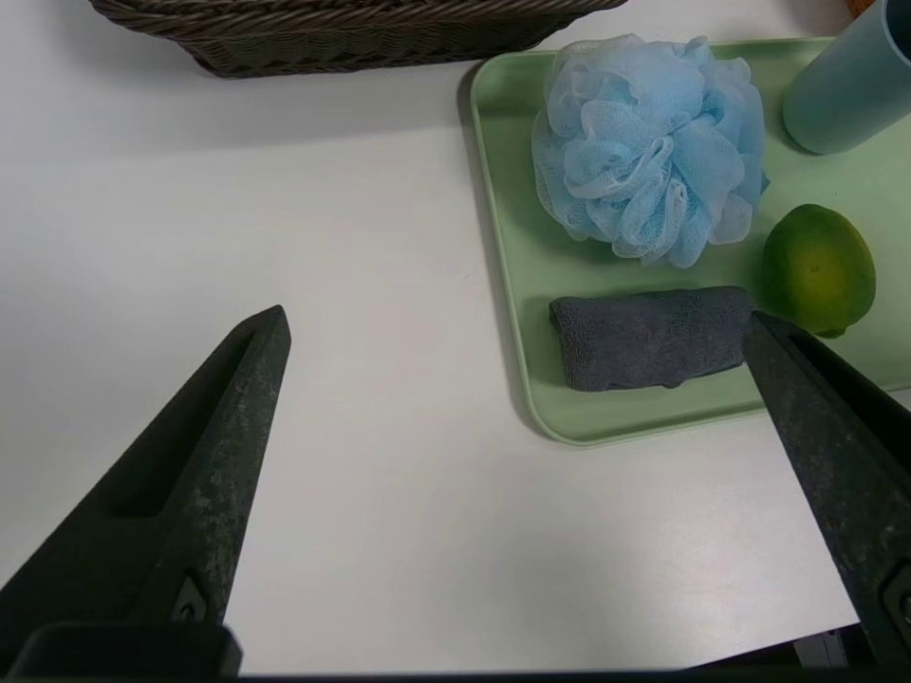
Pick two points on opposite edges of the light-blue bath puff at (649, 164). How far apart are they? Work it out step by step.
Actual span ≈ 11.7 cm
Edges: (645, 264), (654, 41)
Span in the image = sqrt((654 - 645)^2 + (264 - 41)^2) = 223 px
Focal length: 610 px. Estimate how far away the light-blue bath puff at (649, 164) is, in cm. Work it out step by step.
Depth = focal length * actual span / span in the image = 610 * 11.7 / 223 = 32.0 cm
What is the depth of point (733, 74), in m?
0.318
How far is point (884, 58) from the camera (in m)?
0.354
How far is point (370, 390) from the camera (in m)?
0.371
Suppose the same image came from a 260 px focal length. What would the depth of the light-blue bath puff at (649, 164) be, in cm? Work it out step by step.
Depth = focal length * actual span / span in the image = 260 * 11.7 / 223 = 13.6 cm
